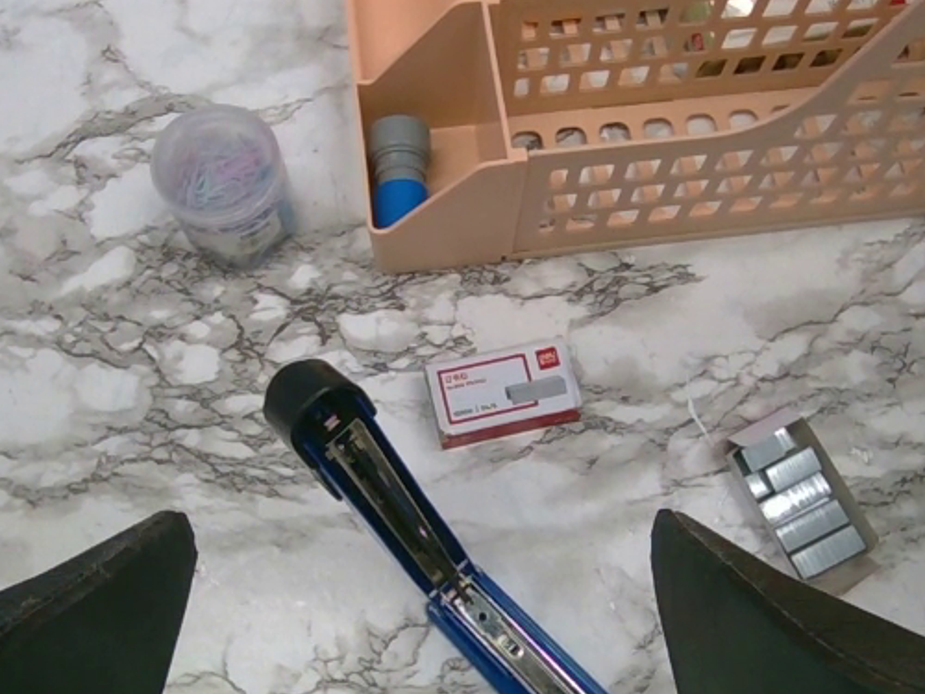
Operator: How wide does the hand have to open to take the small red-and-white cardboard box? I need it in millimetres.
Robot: 40mm
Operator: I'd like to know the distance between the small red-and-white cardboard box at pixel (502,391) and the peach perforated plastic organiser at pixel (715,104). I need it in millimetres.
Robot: 205mm
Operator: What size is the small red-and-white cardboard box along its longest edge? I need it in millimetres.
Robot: 67mm
